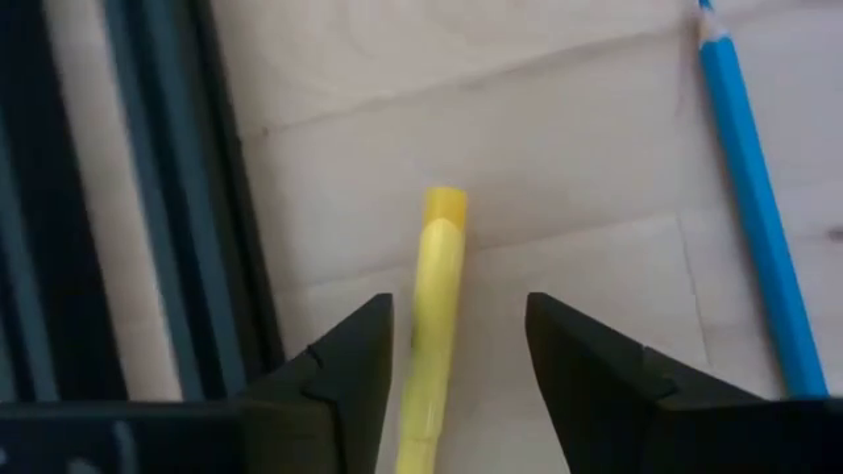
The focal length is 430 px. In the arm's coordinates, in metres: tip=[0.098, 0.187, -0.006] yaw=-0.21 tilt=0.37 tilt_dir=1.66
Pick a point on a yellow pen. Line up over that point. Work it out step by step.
Yellow pen: at (434, 316)
Spot straight below the gripper: (464, 315)
Gap right in the picture: about -0.007 m
Gap up in the picture: about 0.000 m
Picture right, in the arm's axes = (cos(yaw), sin(yaw)) = (cos(-0.21), sin(-0.21)) = (0.978, -0.208)
Picture up, in the arm's axes = (-sin(yaw), cos(yaw)) = (0.208, 0.978)
Move = gap right * picture right + gap up * picture up = -0.007 * (0.978, -0.208) + 0.000 * (0.208, 0.978) = (-0.007, 0.001) m
Target = tip + move = (0.098, 0.187) + (-0.007, 0.001) = (0.091, 0.188) m
Distance to move = sqrt((-0.007)^2 + 0.001^2) = 0.007 m
Already lined up (within 0.02 m)? 0.007 < 0.02, so yes
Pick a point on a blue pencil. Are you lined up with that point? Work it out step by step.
Blue pencil: at (751, 198)
Spot straight below the gripper: (464, 315)
Gap right in the picture: about 0.068 m
Gap up in the picture: about 0.029 m
Picture right, in the arm's axes = (cos(yaw), sin(yaw)) = (cos(-0.21), sin(-0.21)) = (0.978, -0.208)
Picture up, in the arm's axes = (-sin(yaw), cos(yaw)) = (0.208, 0.978)
Move = gap right * picture right + gap up * picture up = 0.068 * (0.978, -0.208) + 0.029 * (0.208, 0.978) = (0.073, 0.014) m
Target = tip + move = (0.098, 0.187) + (0.073, 0.014) = (0.171, 0.201) m
Distance to move = sqrt(0.073^2 + 0.014^2) = 0.074 m
Lined up (within 0.02 m)? 0.074 >= 0.02, so no
